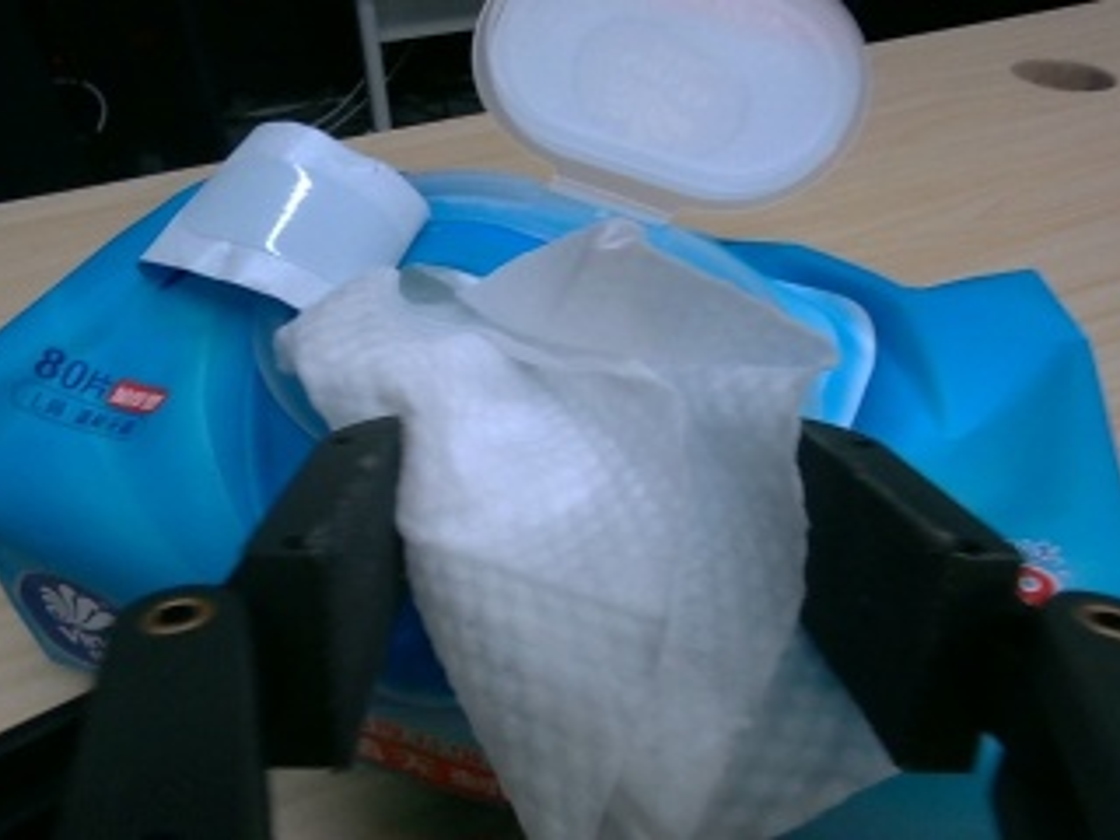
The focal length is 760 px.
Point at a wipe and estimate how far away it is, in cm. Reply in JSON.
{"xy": [589, 379], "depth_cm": 10.0}
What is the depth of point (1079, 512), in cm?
10.9
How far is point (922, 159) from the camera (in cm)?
33.2
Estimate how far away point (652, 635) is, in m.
0.080
